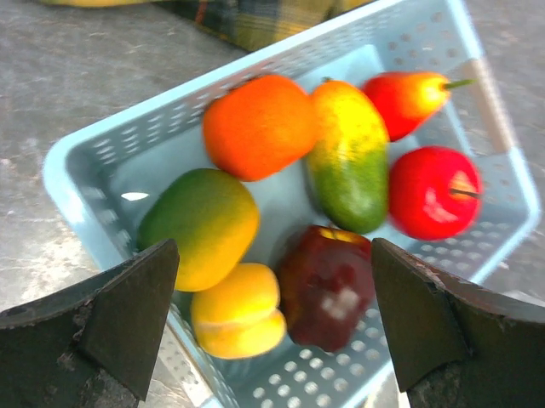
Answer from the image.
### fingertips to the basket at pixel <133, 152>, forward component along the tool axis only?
8.5 centimetres

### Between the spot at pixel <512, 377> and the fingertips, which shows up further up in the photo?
the fingertips

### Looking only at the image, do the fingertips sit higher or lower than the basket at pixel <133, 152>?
lower

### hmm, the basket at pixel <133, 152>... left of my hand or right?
left

